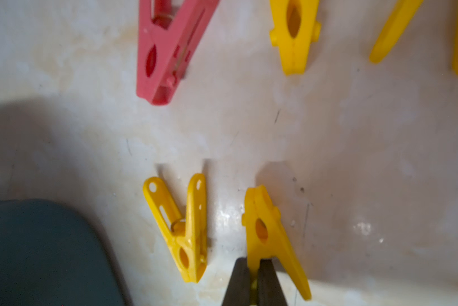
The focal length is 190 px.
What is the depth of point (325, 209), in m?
0.09
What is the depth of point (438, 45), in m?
0.06
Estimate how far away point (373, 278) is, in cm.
8.8
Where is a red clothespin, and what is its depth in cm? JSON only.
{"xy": [170, 35], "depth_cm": 7.3}
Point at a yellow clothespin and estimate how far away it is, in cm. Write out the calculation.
Pixel: (297, 28)
Opposite edges: (270, 36), (318, 36)
Apparent size = 318 - 270 = 48 px
Physical size: about 1.7 cm
Distance = focal length * physical size / apparent size = 190 * 1.7 / 48 = 6.7 cm
